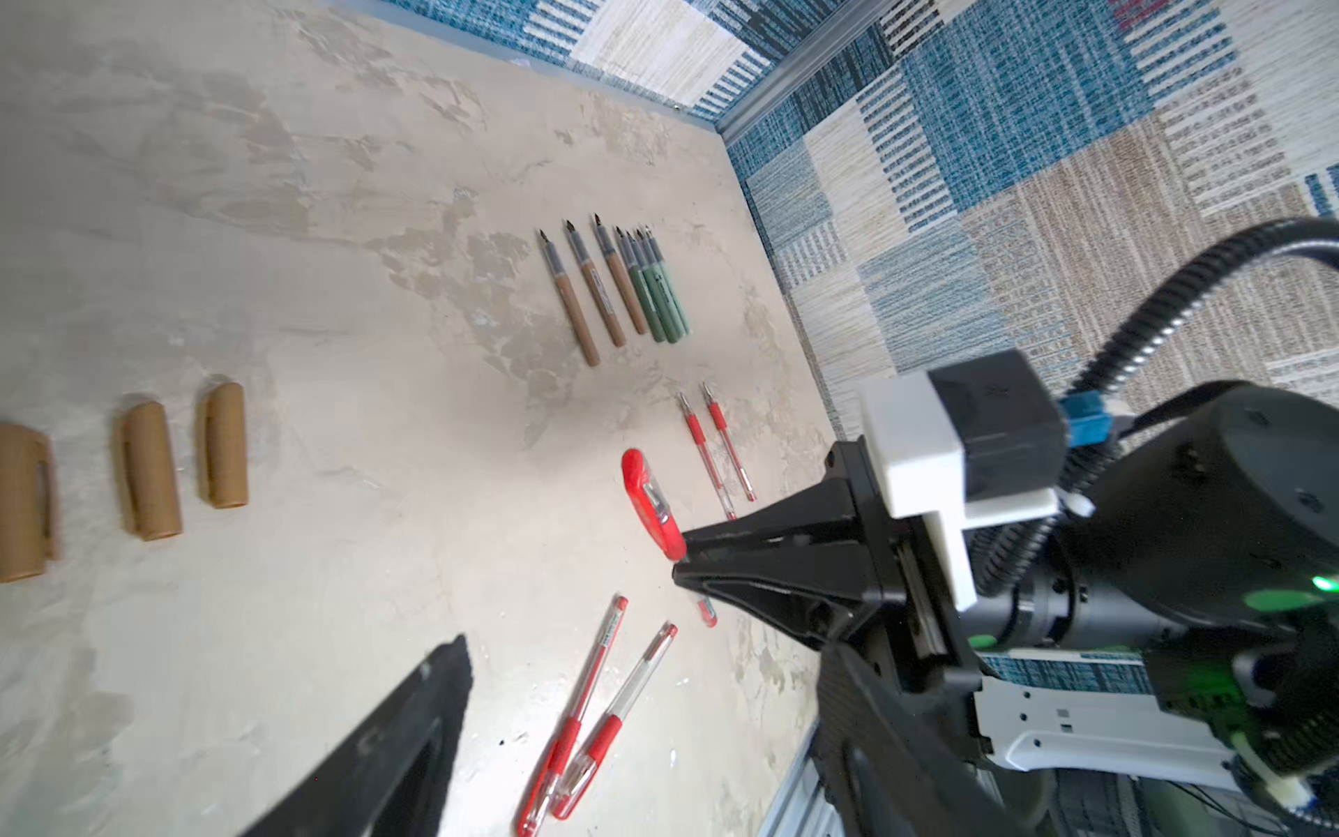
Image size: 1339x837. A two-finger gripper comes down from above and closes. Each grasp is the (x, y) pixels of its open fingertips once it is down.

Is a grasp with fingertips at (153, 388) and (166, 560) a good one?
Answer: Yes

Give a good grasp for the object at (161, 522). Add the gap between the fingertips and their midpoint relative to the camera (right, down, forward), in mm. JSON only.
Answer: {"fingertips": [[130, 391], [173, 557]], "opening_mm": 75, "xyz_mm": [-225, 30, 215]}

